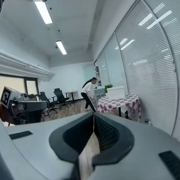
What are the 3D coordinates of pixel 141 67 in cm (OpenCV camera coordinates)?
(93.6, -38.1, 101.1)

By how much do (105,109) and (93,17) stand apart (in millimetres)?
2884

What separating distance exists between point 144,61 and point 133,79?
1.546 feet

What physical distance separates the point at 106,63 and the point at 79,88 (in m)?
2.66

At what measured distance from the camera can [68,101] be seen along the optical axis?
4.46m

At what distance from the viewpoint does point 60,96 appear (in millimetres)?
3828

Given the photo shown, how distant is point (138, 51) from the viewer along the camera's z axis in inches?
37.30

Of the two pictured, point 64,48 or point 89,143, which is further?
point 64,48

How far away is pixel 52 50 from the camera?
341.1 centimetres

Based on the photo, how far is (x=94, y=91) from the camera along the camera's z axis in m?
3.00

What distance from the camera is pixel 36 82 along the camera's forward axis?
3.24 metres

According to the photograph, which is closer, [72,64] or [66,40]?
[66,40]

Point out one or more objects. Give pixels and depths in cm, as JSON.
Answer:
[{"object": "basket", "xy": [116, 92], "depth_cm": 124.4}]

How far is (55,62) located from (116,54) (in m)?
4.12

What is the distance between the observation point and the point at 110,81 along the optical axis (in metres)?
2.47

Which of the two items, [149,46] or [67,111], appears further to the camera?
[67,111]

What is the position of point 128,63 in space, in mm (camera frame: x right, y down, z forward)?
(868, -564, 1325)

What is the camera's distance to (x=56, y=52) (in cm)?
378.0
